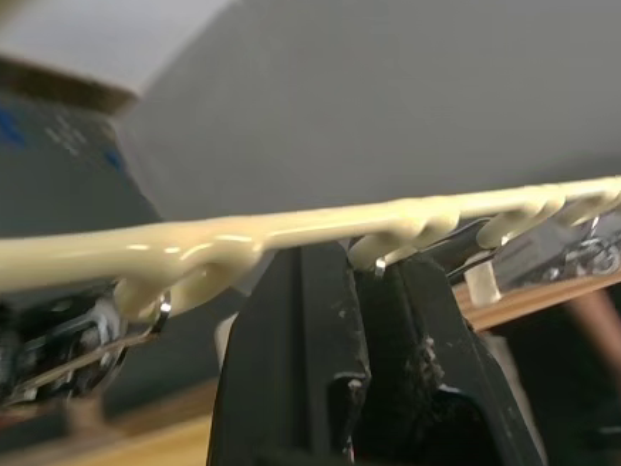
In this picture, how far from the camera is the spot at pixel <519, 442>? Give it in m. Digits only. 0.063
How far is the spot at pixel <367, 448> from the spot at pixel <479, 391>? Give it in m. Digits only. 0.019
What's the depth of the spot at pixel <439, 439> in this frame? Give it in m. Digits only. 0.066
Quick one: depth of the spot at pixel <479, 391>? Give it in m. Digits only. 0.065
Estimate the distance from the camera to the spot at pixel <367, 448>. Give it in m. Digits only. 0.076
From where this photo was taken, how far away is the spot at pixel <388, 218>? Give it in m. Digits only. 0.077
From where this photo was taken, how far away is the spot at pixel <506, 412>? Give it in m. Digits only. 0.065
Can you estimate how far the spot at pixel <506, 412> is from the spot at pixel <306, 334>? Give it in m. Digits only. 0.025
